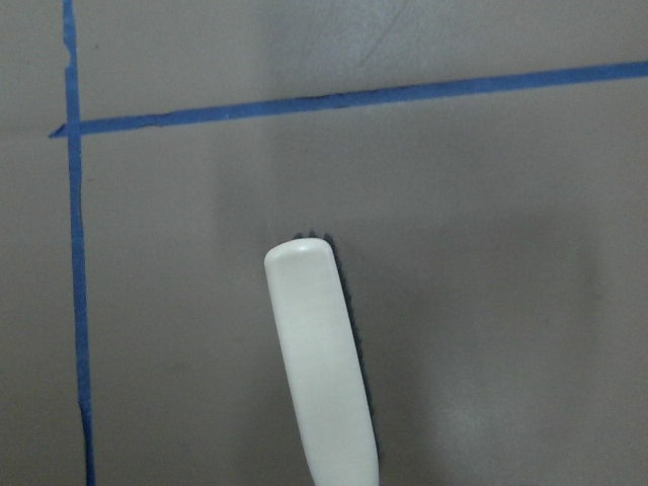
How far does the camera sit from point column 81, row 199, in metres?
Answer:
0.331 m.
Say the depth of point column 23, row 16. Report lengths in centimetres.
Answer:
34.0 cm.
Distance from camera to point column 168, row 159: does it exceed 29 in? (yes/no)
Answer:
No.
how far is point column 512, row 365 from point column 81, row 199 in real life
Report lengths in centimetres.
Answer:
31.1 cm.
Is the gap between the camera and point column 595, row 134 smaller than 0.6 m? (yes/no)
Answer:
Yes.
